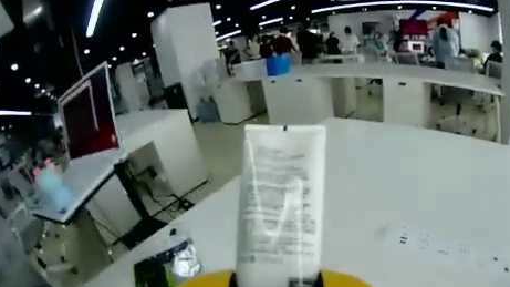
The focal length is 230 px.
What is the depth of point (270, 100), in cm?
299.5
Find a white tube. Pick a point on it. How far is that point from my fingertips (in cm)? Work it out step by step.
Where the fingertips would meet: pixel (293, 263), depth ≈ 12.8 cm
White tube: pixel (279, 236), depth ≈ 10.4 cm
Forward = object depth - fingertip depth = 10.4 - 12.8 = -2.4 cm
Right of the fingertips ≈ -0.9 cm
Down from the fingertips ≈ -2.4 cm
Straight-line distance = √(forward² + right² + down²) = √((-2.4)² + (-0.9)² + (-2.4)²) = 3.5 cm
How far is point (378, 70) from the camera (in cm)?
223.7
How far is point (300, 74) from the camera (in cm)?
262.5
